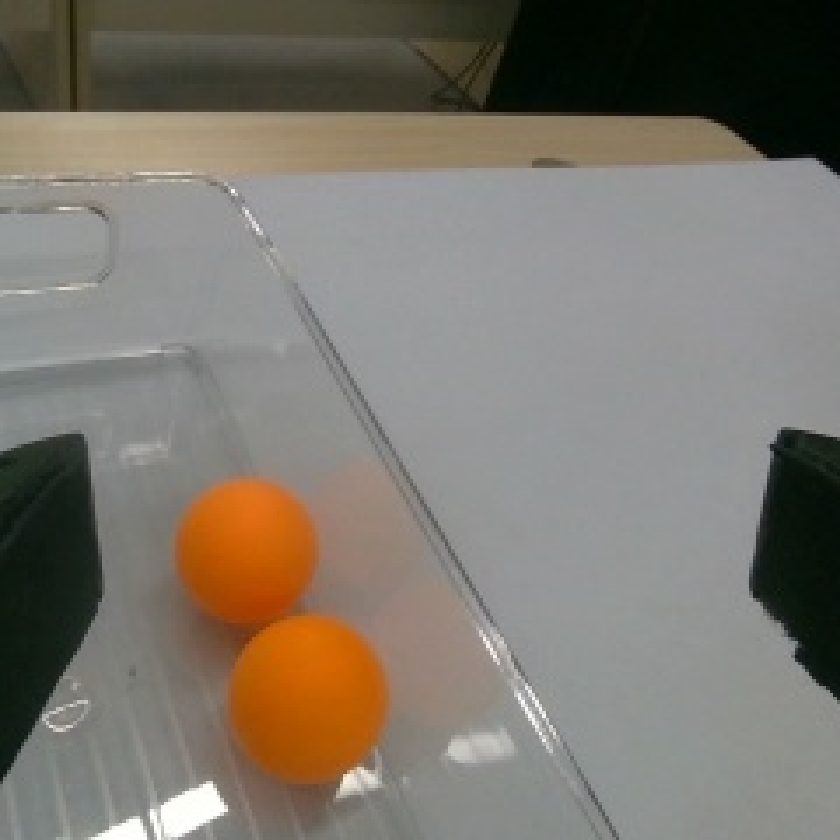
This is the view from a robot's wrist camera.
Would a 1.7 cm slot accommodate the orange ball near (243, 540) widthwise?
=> no
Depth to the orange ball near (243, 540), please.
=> 200 mm
